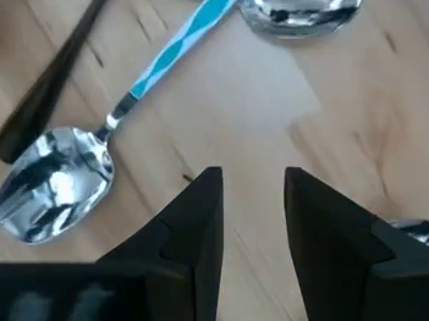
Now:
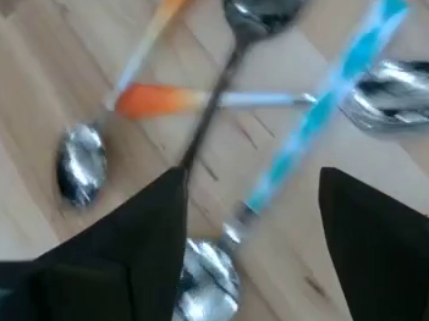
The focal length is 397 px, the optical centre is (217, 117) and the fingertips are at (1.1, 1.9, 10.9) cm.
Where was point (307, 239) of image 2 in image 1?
[186, 133]
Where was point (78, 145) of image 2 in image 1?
out of view
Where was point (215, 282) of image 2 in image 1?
[87, 164]
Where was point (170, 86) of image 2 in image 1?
out of view
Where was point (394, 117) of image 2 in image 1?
[282, 18]
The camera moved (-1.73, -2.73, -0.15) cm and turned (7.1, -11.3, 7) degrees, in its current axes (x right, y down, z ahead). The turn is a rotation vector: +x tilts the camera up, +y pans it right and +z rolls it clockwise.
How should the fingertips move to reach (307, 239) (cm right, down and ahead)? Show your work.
Same point in image 1: (186, 133)
Lens distortion: small
With the camera's turn undone = (186, 133) rotated by (-7.1, 11.3, -7) degrees = (270, 182)
Parallax in y = 182 - 239 = -57 px
Pixels from centre = 182 - 117 = 65 px
Depth = (focal length * move down - pixels from centre * move ahead) / parallax = (397 * (-2.73) - 65 * (-0.15)) / (-57) = (-1083.81 - (-9.75)) / (-57) = -1074.06 / (-57) = 18.8 cm
Right of the camera = (x - centre x) * depth / focal length = (307 - 217) * 18.8 / 397 = 4.3 cm
Down from the camera = (y - centre y) * depth / focal length = (239 - 117) * 18.8 / 397 = 5.8 cm
From the fingertips = (right, down, depth) - fingertips = (4.3, 5.8, 18.8) - (1.1, 1.9, 10.9) = (3.2, 3.9, 7.9) cm
Between the fingers? no
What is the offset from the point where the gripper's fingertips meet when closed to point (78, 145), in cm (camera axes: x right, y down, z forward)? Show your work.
Same point in image 1: out of view, so can't triangulate
Estimated depth ≈ 21.0 cm
Right of the camera = (x - centre x) * depth / focal length = (78 - 217) * 21.0 / 397 = -7.4 cm
Down from the camera = (y - centre y) * depth / focal length = (145 - 117) * 21.0 / 397 = 1.5 cm
From the fingertips = (right, down, depth) - fingertips = (-7.4, 1.5, 21.0) - (1.1, 1.9, 10.9) = (-8.5, -0.4, 10.1) cm
Between the fingers? no
